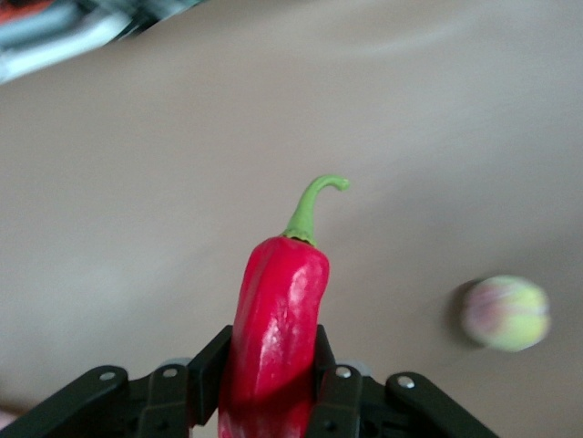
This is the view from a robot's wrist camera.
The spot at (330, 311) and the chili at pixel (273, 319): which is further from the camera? the spot at (330, 311)
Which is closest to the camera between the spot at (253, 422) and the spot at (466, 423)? the spot at (466, 423)
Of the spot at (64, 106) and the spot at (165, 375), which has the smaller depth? the spot at (165, 375)
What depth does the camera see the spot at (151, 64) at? 15.6 inches
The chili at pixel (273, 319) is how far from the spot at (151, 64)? 15.0 inches
